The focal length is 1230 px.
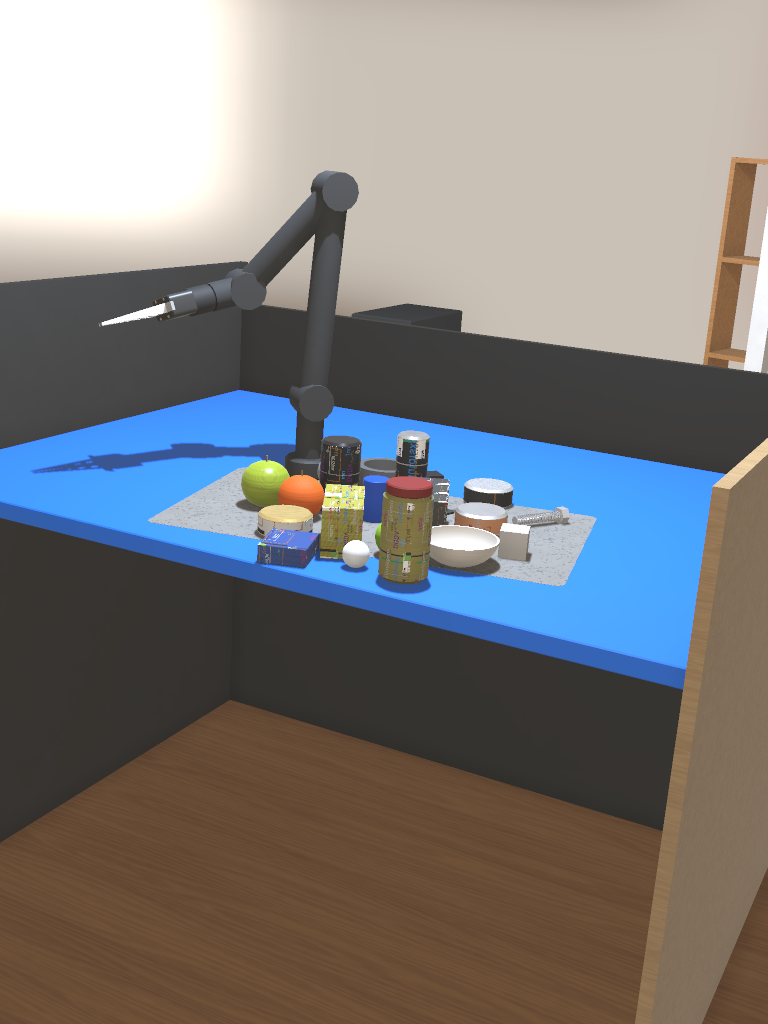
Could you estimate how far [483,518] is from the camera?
6.396 feet

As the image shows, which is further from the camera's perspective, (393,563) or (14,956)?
(14,956)

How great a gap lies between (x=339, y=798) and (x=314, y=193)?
1347 millimetres

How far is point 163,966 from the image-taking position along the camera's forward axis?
216.5cm

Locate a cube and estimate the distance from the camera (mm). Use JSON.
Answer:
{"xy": [514, 541], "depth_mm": 1857}

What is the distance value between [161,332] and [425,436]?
879 mm

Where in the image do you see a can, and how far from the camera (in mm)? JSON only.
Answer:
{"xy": [481, 516], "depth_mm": 1951}

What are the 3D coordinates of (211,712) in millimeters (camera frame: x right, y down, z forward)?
(-436, 507, 3124)

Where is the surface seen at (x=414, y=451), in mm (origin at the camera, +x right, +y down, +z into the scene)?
(50, -99, 2016)

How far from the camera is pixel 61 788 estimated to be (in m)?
2.647

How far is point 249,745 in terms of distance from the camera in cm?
296.8

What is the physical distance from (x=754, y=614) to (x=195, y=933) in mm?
1183

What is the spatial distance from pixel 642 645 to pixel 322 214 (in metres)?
0.974

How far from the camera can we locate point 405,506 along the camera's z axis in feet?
5.549

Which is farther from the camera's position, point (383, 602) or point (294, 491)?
point (294, 491)

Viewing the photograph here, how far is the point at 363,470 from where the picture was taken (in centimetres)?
213.8

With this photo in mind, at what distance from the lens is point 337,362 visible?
282.4 cm

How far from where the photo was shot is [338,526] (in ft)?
5.905

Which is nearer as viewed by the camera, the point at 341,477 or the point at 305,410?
the point at 341,477
